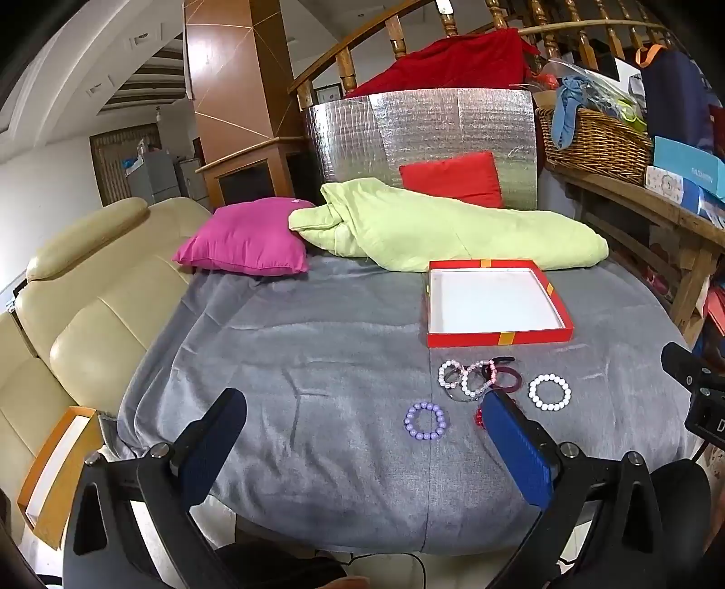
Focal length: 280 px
Is the point at x=579, y=206 set back farther from the camera than the point at x=438, y=499? Return a boolean.

True

Which object, the point at x=345, y=124 or the point at x=246, y=366, has more distance to the camera? Use a full sentence.

Comparing the point at x=345, y=124 with the point at x=246, y=366, the object at greater depth is the point at x=345, y=124.

How far away from the viewer does the point at x=403, y=290 sit? Use a full sentence.

From where the picture was taken, the point at x=403, y=290 is about 62.7 cm away.

Depth to the point at x=587, y=365, please. Use a full sentence.

The distance from the camera to the point at x=587, y=365 is 33.2 cm.

The point at x=125, y=287 is how far from the camera? Use a full sentence.

The range from the camera to the point at x=125, y=287 is 55.0 cm.

